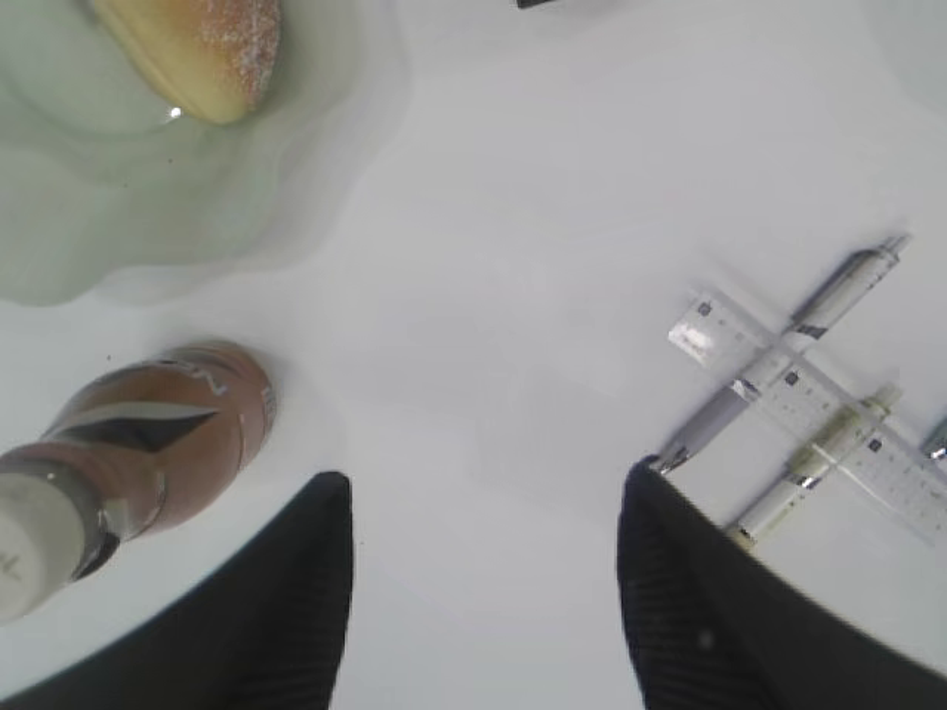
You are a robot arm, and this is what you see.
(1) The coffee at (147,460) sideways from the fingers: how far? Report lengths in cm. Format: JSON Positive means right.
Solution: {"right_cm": -9.7}
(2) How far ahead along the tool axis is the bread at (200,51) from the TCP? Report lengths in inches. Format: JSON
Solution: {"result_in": 6.2}
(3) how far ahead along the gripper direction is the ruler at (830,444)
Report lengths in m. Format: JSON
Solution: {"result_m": 0.186}
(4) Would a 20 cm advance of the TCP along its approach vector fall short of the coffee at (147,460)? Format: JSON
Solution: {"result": false}
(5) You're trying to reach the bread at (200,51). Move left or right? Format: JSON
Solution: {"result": "left"}
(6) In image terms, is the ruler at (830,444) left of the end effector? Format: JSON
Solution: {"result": false}
